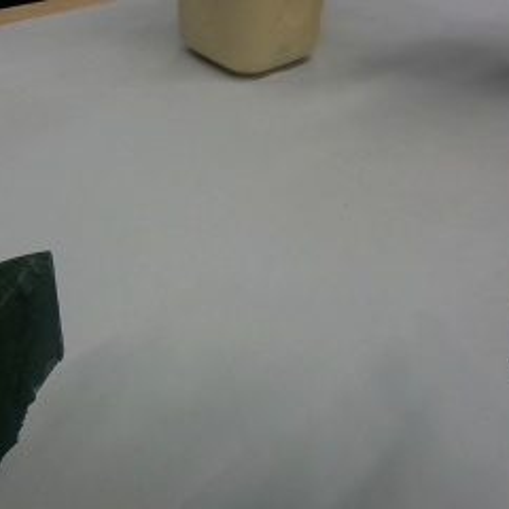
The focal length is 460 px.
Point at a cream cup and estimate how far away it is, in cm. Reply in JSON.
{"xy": [253, 37], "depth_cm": 29.4}
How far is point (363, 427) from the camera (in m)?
0.149
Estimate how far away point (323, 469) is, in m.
0.139
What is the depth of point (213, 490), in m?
0.133
